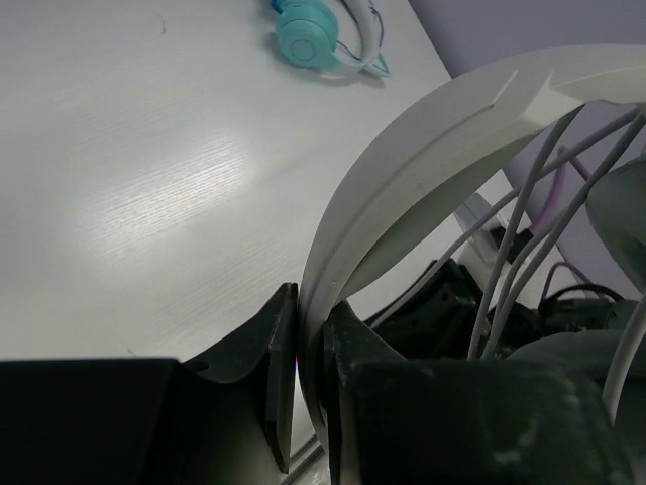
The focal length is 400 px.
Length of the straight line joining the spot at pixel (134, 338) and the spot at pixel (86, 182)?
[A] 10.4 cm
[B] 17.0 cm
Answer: B
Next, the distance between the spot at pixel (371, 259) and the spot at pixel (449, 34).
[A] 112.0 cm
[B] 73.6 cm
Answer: B
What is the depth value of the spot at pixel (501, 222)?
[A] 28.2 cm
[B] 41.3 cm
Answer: A
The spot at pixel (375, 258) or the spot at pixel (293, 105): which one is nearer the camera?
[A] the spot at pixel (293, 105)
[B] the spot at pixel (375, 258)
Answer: B
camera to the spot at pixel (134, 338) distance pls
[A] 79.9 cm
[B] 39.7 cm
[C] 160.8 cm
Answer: B
